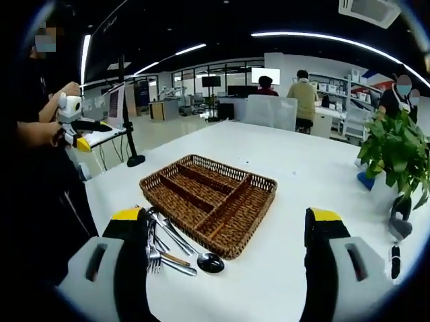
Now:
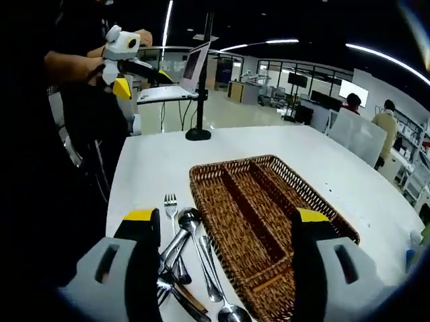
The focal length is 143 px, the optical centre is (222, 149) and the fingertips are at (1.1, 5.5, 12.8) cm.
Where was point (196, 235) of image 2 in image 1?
[159, 220]
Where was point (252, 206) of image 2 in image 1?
[187, 191]
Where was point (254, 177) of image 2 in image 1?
[184, 174]
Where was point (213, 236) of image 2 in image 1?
[169, 217]
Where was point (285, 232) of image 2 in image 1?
[216, 198]
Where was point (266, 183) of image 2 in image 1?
[193, 174]
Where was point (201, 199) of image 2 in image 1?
[155, 198]
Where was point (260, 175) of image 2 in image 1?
[187, 171]
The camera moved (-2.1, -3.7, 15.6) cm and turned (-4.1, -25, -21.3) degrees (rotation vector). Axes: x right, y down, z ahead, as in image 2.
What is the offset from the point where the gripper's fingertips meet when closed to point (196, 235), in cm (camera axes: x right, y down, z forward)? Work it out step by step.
Match in image 1: (159, 220)
Lens distortion: too large to triangulate
Estimated depth: about 22.2 cm
Right of the camera: about -4.7 cm
Down from the camera: about 15.6 cm
From the fingertips = (right, down, depth) - fingertips = (-4.7, 15.6, 22.2) - (1.1, 5.5, 12.8) = (-5.8, 10.1, 9.4) cm
If I closed now, would that point be between the fingertips? no
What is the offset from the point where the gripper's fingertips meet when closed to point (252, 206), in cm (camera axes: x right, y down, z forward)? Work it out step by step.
Match in image 1: (187, 191)
Lens distortion: too large to triangulate
Estimated depth: about 24.1 cm
Right of the camera: about 5.3 cm
Down from the camera: about 10.4 cm
From the fingertips = (right, down, depth) - fingertips = (5.3, 10.4, 24.1) - (1.1, 5.5, 12.8) = (4.2, 4.9, 11.3) cm
If I closed now, would that point be between the fingertips? no
